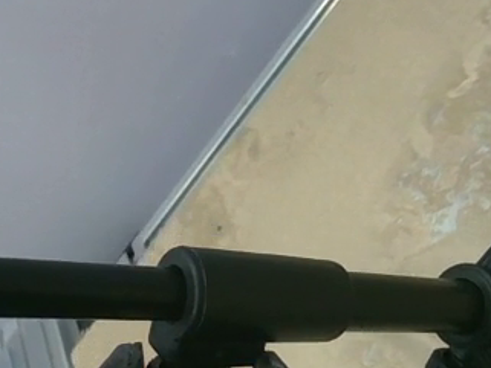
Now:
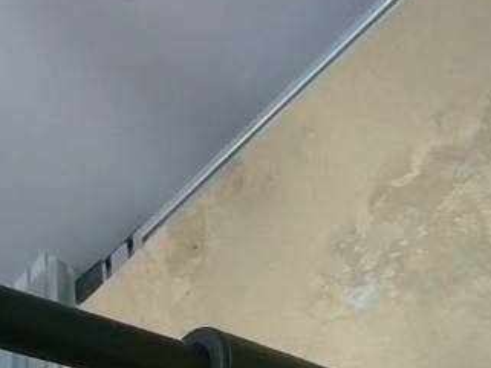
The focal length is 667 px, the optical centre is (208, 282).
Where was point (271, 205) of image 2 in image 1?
[301, 161]
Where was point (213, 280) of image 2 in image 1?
hidden
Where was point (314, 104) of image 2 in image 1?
[326, 48]
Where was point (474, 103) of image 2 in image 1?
out of view
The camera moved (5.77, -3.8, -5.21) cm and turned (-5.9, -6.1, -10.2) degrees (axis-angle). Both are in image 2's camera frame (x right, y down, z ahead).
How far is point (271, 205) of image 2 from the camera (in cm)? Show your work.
Match in image 1: (301, 161)
Lens distortion: small
With the camera's turn undone = (301, 161) rotated by (5.9, 6.1, 10.2) degrees = (405, 111)
Shift in x = 405 - 271 = 134 px
Pixels from centre = 405 - 208 = 197 px
Depth = (focal length · move right - pixels from centre · move ahead) / shift = (667 · 5.77 - 197 · (-5.21)) / 134 = (3848.59 - (-1026.37)) / 134 = 4874.96 / 134 = 36.4 cm
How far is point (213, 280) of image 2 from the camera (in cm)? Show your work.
Match in image 1: hidden, so can't triangulate
Depth ≈ 38.1 cm
